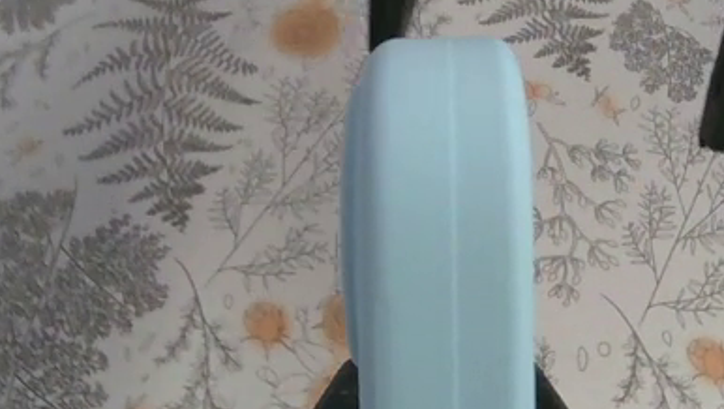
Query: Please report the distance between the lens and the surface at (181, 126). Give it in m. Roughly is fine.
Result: 0.44 metres
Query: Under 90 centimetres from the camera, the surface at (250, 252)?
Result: yes
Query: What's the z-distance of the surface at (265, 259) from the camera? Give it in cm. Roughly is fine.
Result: 40 centimetres
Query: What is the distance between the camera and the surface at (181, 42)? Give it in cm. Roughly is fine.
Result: 46 centimetres
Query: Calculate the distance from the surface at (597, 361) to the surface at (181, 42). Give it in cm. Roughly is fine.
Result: 28 centimetres
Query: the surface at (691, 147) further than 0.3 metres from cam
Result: yes
